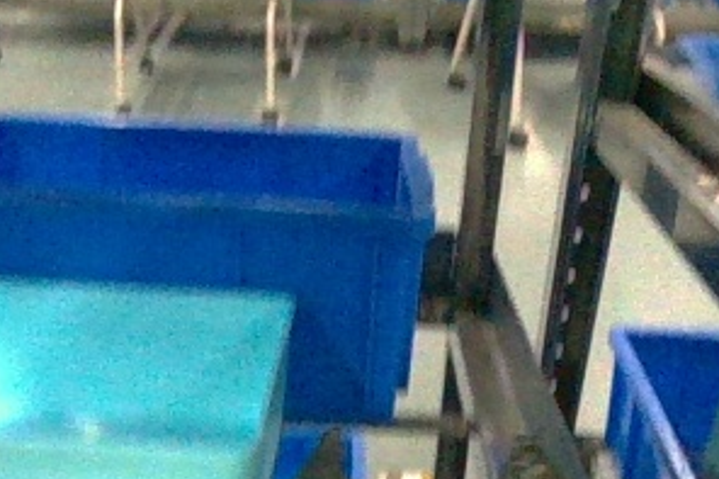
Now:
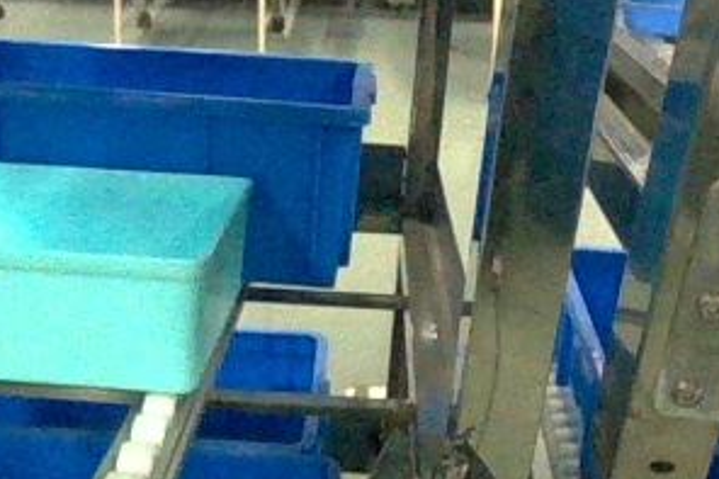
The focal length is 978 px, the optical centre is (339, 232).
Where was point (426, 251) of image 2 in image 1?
[488, 359]
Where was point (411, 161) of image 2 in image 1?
[462, 245]
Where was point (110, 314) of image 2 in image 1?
out of view
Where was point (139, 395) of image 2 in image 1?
out of view
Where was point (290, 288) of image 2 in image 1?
[336, 420]
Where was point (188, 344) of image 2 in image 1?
out of view
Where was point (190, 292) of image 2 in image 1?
out of view
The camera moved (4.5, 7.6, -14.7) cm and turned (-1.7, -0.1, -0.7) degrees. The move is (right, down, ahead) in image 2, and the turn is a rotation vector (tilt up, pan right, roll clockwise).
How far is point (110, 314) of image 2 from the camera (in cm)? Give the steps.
Match in image 1: out of view, so can't triangulate
Depth by eye ≈ 66.0 cm
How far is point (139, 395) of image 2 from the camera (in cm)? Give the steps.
Match in image 1: out of view, so can't triangulate
Depth by eye ≈ 69.9 cm
